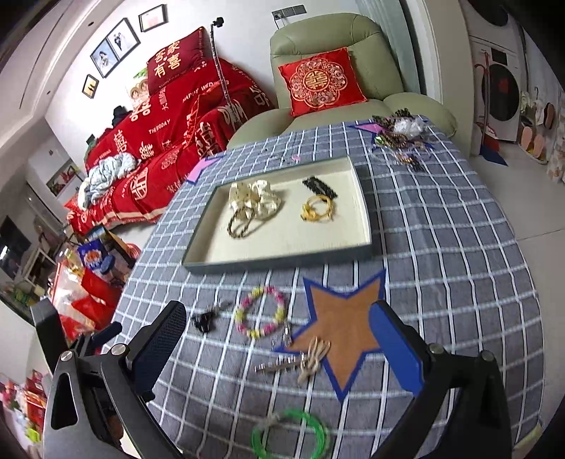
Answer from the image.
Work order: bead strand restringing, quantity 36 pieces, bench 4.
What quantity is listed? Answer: The listed quantity is 36 pieces.
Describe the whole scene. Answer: A table with a dark checked cloth stands in a home, holding a shallow tray and several pieces of jewelry or hair accessories. Behind it are a green armchair with a red cushion and a sofa covered in red patterned fabric. Dark gripper jaws reach in from the bottom of the view, and a front-loading machine is visible at the right.
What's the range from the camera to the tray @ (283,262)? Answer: The depth is 28.8 cm.
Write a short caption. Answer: Trinkets on a checked tablecloth
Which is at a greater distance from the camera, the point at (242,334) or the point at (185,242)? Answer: The point at (185,242), I'd say.
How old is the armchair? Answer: Can't tell from the photo.
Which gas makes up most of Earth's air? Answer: Nitrogen
